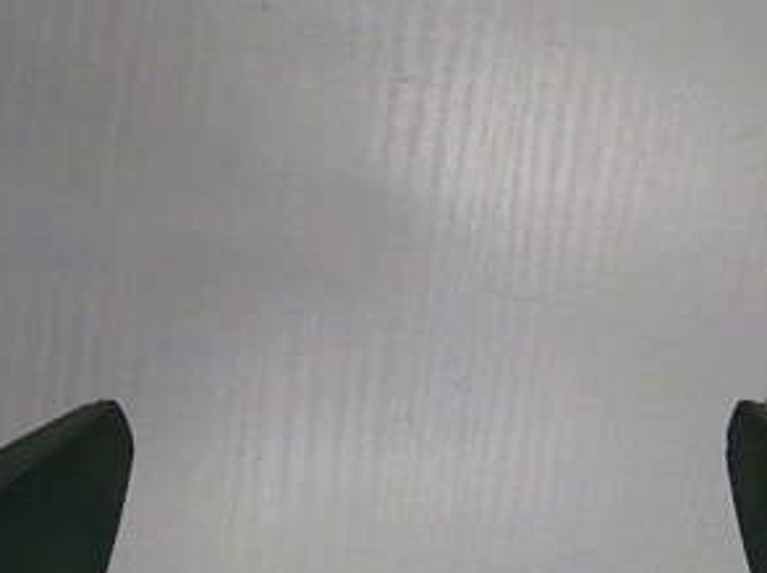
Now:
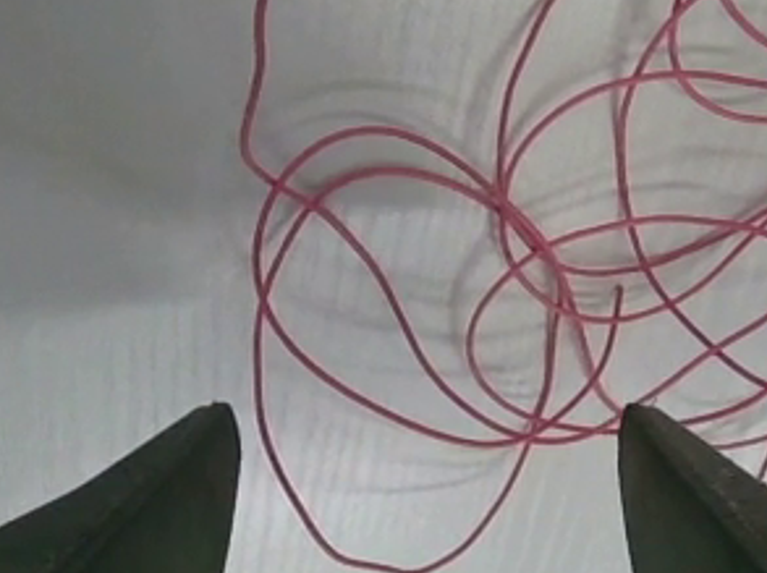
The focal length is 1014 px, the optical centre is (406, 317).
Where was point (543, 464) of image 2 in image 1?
out of view
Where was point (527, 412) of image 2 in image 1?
out of view
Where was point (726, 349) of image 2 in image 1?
out of view
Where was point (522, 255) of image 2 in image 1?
out of view
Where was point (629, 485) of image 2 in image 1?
on the gripper
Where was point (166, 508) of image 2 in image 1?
on the gripper
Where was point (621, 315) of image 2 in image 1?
out of view
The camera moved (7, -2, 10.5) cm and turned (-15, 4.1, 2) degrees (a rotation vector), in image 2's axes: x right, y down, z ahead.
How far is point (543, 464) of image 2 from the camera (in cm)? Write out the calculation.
Match in image 1: out of view, so can't triangulate
Depth ~ 21.1 cm
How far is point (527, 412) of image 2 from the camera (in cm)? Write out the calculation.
Match in image 1: out of view, so can't triangulate
Depth ~ 20.2 cm
